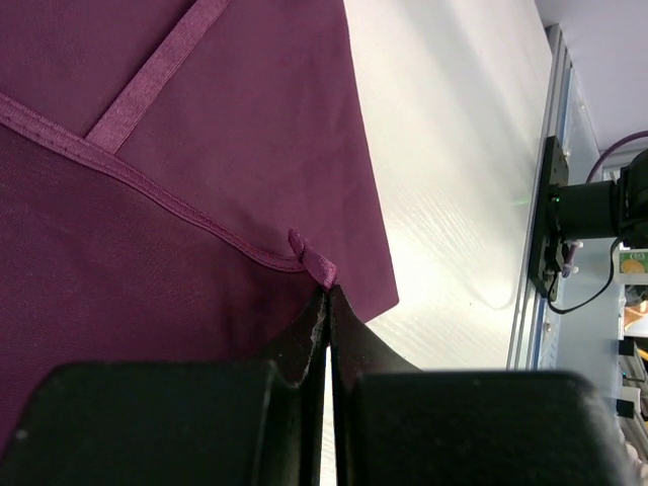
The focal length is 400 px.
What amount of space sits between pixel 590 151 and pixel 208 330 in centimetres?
76.3

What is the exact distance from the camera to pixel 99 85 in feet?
0.399

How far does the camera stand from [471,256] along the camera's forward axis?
1.034ft

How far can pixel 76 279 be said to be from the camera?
114 mm

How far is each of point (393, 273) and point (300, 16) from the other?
139 millimetres

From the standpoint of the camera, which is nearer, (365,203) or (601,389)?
(365,203)

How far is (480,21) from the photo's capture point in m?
0.359

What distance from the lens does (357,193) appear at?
0.672ft

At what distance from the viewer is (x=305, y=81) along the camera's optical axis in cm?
18.5

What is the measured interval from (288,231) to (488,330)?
23.4cm

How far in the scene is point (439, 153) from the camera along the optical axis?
0.285m

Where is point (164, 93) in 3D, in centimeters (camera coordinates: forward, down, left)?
(13.6, -5.2, 5.7)

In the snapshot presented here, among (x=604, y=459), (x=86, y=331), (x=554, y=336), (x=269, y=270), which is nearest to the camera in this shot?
(x=604, y=459)

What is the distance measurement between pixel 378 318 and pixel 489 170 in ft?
0.671

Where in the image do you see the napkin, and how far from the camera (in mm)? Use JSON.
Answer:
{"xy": [312, 259], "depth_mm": 153}

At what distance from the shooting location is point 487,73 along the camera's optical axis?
362 mm

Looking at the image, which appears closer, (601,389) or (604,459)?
(604,459)

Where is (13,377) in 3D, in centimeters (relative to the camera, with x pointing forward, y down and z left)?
(10.2, 3.5, 8.2)
